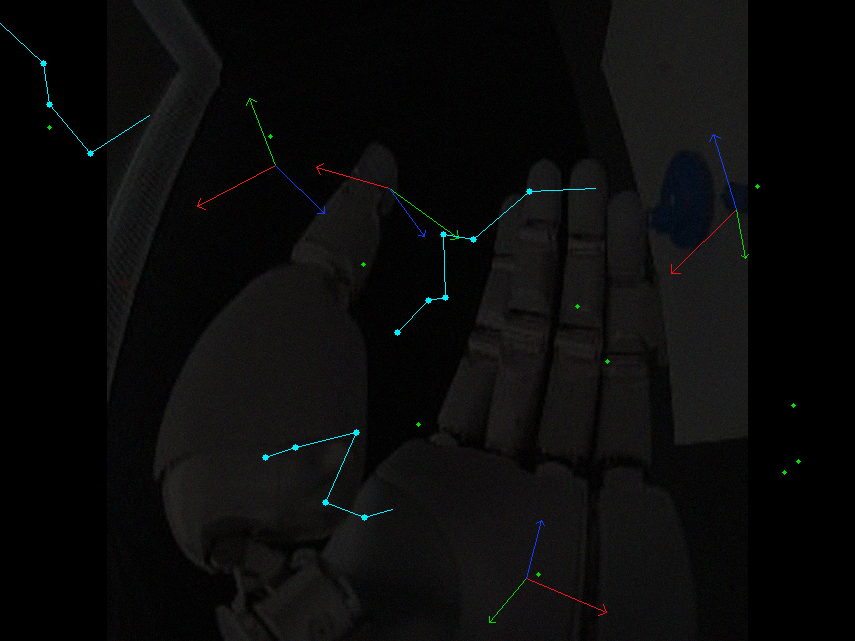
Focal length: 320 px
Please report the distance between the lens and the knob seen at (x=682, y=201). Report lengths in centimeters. About 18.2 cm.
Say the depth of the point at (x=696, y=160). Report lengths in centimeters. Somewhere near 17.1 cm.
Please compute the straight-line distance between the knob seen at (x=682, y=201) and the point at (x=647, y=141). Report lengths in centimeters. About 9.9 cm, straight-line.
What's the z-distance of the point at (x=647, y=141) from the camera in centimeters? About 24.6 cm from the camera.
